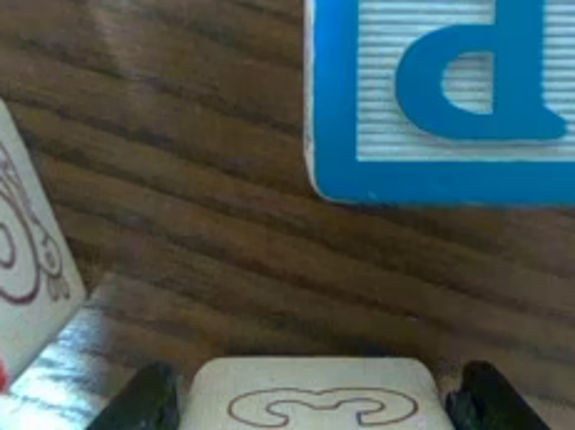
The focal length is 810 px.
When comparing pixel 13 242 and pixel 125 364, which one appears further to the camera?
pixel 125 364

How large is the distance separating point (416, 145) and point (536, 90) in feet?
0.038

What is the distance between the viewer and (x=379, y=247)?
0.342ft

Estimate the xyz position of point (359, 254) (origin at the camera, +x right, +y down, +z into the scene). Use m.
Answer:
(0.009, 0.005, 0.104)

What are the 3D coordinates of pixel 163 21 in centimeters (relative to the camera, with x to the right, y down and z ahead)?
(-1.6, -2.4, 9.9)

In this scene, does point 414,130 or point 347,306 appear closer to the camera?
point 414,130

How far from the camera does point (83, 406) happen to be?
107mm

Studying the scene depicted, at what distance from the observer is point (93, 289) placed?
0.105 meters

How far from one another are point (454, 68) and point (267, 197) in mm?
39

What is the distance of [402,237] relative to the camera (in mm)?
104

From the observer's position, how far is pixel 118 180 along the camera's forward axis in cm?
10.3

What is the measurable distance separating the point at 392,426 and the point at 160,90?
4.9cm

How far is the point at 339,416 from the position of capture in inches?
3.30

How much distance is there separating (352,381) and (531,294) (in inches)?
1.14

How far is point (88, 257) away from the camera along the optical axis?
0.342 ft

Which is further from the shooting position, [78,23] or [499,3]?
[78,23]

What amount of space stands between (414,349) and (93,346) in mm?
41

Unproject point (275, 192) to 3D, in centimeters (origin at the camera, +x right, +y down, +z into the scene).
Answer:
(-0.2, -0.3, 10.3)

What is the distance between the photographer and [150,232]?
104 millimetres

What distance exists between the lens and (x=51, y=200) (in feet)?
0.337
